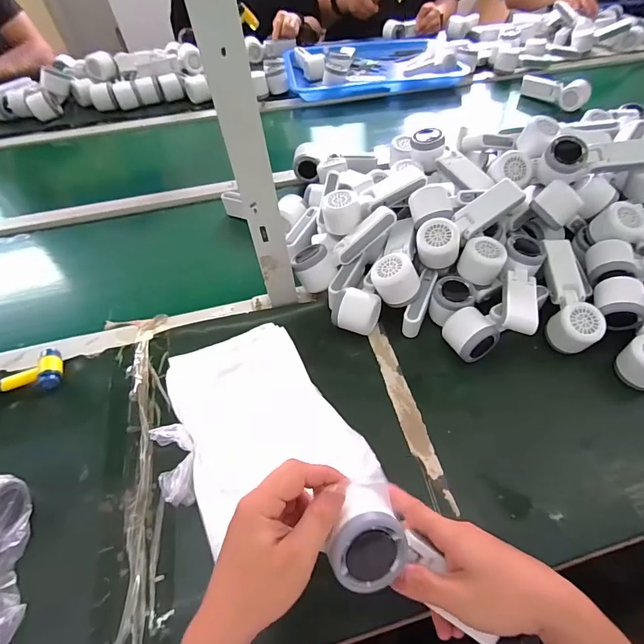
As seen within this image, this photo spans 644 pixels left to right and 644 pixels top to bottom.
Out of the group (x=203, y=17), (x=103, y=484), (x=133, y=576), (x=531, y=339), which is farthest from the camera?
(x=531, y=339)

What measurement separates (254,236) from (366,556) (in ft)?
1.21

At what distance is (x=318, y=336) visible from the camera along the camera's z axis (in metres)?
0.57

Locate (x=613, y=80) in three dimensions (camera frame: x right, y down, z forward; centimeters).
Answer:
(105.8, -87.2, 140.4)

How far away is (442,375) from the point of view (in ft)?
1.74

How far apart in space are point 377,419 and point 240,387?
0.17m

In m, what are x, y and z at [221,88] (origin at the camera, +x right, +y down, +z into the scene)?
(-0.088, -0.208, 0.379)

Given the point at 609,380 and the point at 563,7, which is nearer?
the point at 609,380

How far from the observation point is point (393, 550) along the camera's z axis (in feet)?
0.97

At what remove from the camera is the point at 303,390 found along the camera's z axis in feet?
1.57

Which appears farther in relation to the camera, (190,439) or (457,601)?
(190,439)

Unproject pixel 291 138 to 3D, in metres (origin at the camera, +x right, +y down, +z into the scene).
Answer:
(-0.081, -0.518, 1.175)

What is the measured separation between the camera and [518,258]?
0.56 m

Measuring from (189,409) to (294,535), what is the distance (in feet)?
0.76

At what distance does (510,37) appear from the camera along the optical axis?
1.21 meters

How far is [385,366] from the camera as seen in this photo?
541 mm

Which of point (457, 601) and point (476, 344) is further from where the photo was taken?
point (476, 344)

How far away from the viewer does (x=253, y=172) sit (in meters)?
0.45

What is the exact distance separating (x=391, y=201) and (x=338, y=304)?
0.648 feet

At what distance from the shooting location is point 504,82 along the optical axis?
1.12 meters

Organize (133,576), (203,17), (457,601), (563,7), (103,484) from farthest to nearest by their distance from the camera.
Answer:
(563,7) → (103,484) → (133,576) → (203,17) → (457,601)

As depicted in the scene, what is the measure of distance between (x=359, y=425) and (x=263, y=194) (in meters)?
0.29

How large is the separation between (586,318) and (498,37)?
1132 mm
